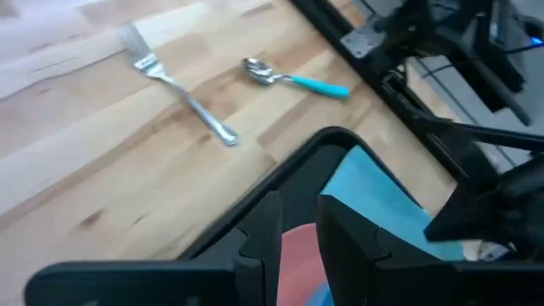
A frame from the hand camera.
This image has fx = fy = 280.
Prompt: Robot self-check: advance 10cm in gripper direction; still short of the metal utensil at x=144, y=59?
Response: yes

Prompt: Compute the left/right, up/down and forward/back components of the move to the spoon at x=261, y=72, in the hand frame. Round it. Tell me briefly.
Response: Approximately 3cm to the left, 3cm up and 32cm forward.

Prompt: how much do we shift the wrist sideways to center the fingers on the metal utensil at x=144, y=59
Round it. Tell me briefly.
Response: Maybe 17cm to the left.

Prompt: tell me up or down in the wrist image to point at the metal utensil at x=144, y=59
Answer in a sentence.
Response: Camera frame says up.

